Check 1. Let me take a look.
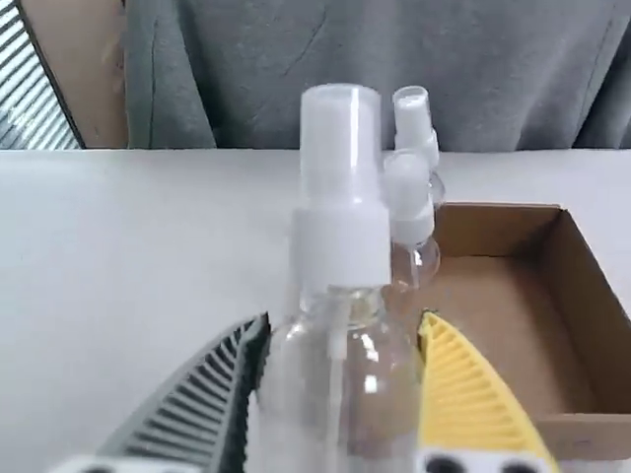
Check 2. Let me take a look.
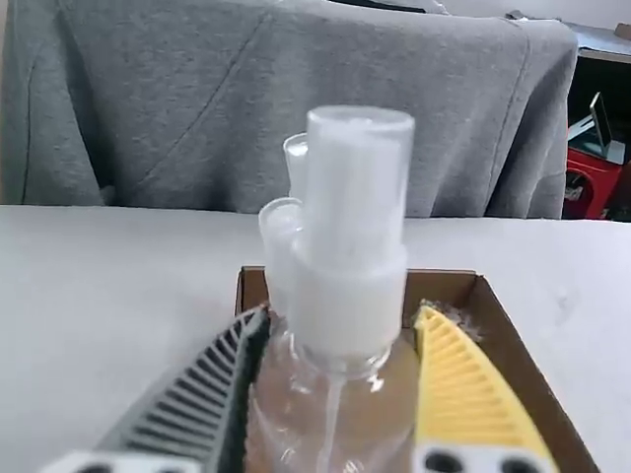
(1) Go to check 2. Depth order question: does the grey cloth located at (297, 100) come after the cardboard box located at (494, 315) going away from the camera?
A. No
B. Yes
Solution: B.
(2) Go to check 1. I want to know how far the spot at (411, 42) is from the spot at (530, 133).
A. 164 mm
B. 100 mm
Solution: A.
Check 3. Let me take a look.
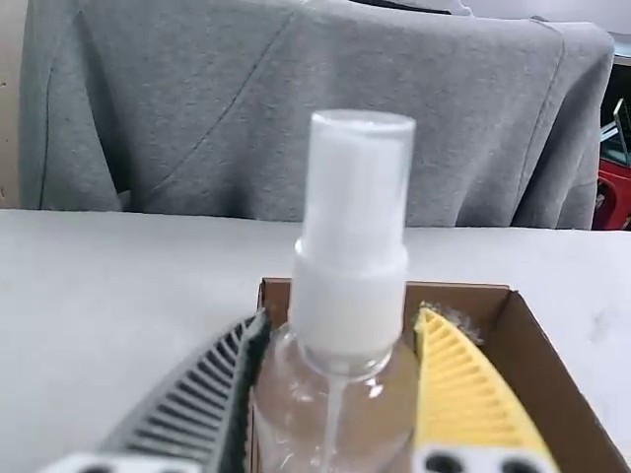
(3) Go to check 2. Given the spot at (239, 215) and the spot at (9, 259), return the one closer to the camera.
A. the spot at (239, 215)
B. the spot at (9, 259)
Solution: B.
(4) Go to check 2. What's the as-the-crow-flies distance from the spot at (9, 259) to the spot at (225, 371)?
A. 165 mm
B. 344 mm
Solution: B.
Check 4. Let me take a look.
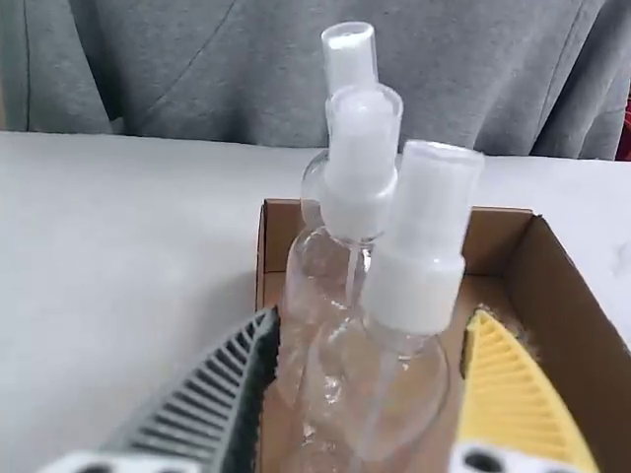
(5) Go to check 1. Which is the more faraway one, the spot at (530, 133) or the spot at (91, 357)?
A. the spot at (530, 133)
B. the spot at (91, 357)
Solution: A.
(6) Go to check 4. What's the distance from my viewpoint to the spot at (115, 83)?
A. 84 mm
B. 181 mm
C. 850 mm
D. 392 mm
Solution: D.
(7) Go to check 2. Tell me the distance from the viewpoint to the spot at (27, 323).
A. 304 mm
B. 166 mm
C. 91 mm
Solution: A.
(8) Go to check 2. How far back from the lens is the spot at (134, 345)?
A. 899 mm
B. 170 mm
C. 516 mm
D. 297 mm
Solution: D.
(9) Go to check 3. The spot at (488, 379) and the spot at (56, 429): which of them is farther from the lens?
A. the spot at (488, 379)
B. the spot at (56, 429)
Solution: B.
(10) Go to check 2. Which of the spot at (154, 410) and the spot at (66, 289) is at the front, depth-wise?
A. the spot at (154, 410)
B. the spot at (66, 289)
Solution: A.
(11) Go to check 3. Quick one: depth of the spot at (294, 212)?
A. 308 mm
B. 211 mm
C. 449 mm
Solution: C.
